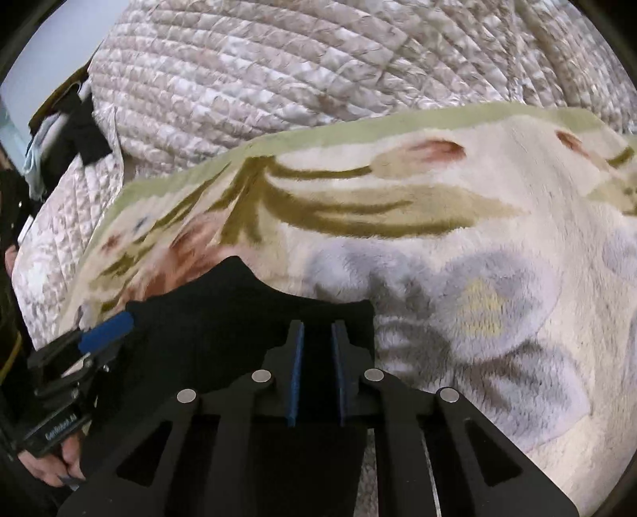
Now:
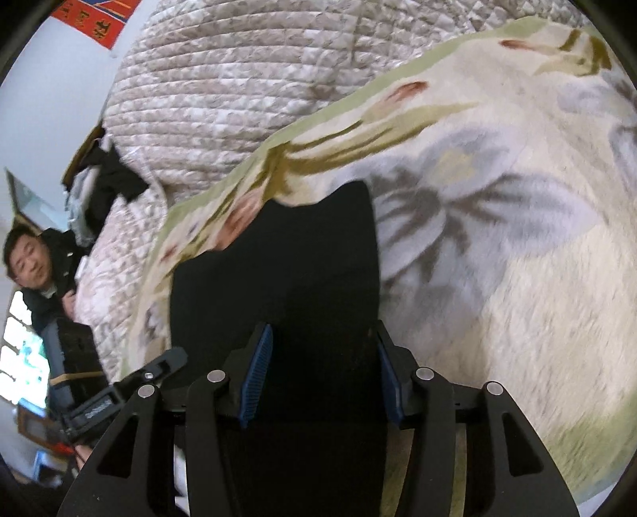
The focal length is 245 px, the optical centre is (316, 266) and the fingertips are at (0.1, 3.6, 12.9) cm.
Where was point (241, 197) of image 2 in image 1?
[200, 216]
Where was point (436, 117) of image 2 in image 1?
[473, 214]
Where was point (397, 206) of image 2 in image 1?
[397, 344]
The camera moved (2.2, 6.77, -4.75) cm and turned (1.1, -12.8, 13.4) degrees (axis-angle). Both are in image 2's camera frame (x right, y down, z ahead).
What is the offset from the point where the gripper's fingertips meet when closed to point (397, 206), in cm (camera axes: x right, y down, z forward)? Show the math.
Match in image 1: (397, 344)
Lens distortion: small
Without the rotation = (397, 344) rotated by (-1.1, 12.8, -13.4) degrees = (483, 328)
Shift in y = 328 − 206 = 122 px
Pixels from centre = 328 − 266 = 62 px
Depth = (focal length × move down − pixels from centre × move ahead) ÷ shift = (245 × 6.77 − 62 × (-4.75)) ÷ 122 = (1658.65 − (-294.5)) ÷ 122 = 1953.15 ÷ 122 = 16.0 cm
Right of the camera ≈ 5.6 cm
Down from the camera ≈ -4.1 cm
Offset = (right, down, depth) − fingertips = (5.6, -4.1, 16.0) − (0.1, 3.6, 12.9) = (5.5, -7.7, 3.1) cm
Between the fingers? no
